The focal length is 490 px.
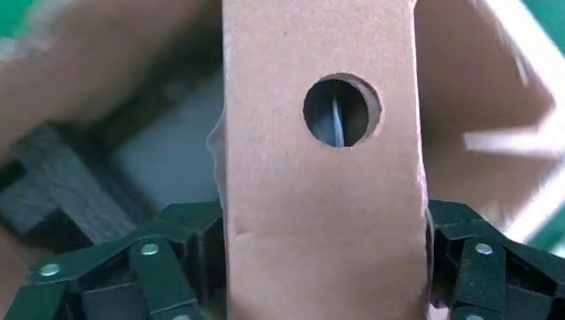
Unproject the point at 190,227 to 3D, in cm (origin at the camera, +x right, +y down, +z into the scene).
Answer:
(-2.3, 1.7, 12.3)

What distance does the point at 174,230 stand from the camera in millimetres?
122

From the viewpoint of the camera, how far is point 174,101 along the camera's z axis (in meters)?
0.437

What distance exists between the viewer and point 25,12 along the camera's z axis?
17.59 inches

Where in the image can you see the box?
(326, 177)

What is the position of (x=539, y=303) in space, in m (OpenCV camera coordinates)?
(0.057, 0.032, 0.104)

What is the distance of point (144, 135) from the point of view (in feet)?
1.421

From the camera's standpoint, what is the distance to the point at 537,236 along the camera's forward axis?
0.532 m

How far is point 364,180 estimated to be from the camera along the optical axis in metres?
0.120

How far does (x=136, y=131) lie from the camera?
432mm

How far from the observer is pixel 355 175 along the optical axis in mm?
120
